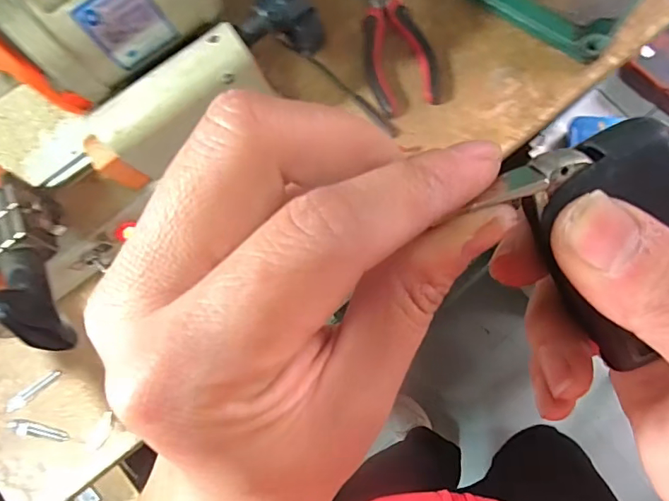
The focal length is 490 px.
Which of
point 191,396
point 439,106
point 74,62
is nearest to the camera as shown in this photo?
point 191,396

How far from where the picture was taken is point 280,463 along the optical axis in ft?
0.316

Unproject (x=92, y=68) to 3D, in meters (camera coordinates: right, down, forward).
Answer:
(-0.141, -0.107, 0.315)

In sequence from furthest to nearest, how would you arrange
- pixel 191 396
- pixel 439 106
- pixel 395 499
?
pixel 439 106 → pixel 395 499 → pixel 191 396

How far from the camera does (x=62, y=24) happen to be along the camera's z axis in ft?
0.949

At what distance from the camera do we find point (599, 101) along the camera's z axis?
1.759ft

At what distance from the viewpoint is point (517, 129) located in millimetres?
382

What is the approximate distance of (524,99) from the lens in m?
0.388

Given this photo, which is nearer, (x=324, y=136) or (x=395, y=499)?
(x=324, y=136)

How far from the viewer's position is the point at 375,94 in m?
0.406

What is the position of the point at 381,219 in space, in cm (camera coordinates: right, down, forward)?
(0.8, -0.5, 8.5)

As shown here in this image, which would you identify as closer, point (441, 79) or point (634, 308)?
point (634, 308)

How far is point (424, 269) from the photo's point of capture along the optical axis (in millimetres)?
96

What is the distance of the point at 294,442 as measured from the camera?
0.096m

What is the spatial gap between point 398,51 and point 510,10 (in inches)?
3.68

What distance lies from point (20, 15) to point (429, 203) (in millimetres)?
287

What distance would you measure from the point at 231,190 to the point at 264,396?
3.7cm

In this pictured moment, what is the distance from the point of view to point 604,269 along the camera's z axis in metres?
0.090

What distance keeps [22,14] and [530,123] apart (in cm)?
33.2

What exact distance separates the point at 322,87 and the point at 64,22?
19.2 centimetres

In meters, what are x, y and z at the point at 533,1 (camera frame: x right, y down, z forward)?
(0.152, -0.189, 0.374)

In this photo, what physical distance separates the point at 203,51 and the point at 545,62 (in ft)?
0.855

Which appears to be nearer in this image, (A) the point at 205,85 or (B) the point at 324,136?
(B) the point at 324,136
